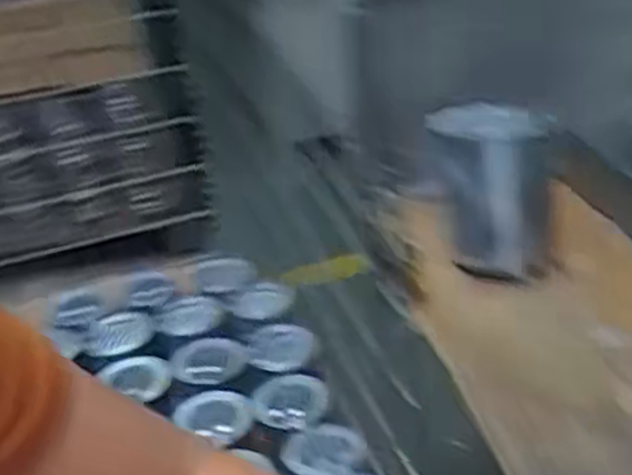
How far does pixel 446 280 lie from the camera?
2.305 feet

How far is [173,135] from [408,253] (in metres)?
1.184

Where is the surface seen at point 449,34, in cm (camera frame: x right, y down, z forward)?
(13.9, -21.1, 88.8)

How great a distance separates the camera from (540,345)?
62.2 cm

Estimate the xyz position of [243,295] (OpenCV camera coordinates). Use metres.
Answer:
(-0.097, 0.078, 1.172)

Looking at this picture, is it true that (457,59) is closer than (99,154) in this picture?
Yes

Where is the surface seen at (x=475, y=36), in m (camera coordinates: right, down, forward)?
(0.161, -0.202, 0.863)

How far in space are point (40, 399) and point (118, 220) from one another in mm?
1624

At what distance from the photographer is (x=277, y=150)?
4.022 ft

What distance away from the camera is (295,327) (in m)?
1.098

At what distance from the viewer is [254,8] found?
3.421ft

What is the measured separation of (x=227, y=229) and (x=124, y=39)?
1.419ft

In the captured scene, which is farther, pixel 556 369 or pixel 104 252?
pixel 104 252

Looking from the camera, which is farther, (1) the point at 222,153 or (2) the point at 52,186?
(2) the point at 52,186

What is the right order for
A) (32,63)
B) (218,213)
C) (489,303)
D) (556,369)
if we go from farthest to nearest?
(218,213), (32,63), (489,303), (556,369)

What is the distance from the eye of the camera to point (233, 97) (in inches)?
51.86

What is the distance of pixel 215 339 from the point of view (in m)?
1.100

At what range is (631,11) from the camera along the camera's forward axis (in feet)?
2.405

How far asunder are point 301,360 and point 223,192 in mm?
715

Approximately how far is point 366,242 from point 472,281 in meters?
0.093

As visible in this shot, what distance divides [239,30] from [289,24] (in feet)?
0.477

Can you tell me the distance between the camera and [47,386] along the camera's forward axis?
0.351 metres

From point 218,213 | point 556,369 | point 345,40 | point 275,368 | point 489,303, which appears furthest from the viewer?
point 218,213
